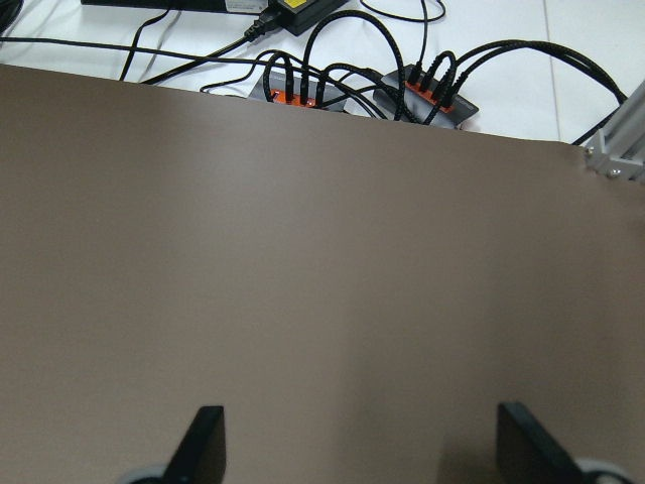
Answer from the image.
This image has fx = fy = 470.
**Would the spot at pixel <582, 103> be farther from the viewpoint than the spot at pixel <627, 419>? (yes/no)**
Yes

**How far back from the lens is the spot at pixel <207, 324>? (Unit: millimeters)**
316

**Depth reading at the spot at pixel <165, 421>? (Unit: millimeters)**
283

**How far off is the spot at pixel <440, 213> from whoever took this picture? (Unit: millimeters)**
366

**Which object, the spot at pixel <72, 197> or the spot at pixel <220, 400>, has more distance to the camera?**
spot at pixel <72, 197>

**Please estimate how far the spot at pixel <72, 197> lies from the spot at pixel <165, 421>. (Unit: millimeters)**
186

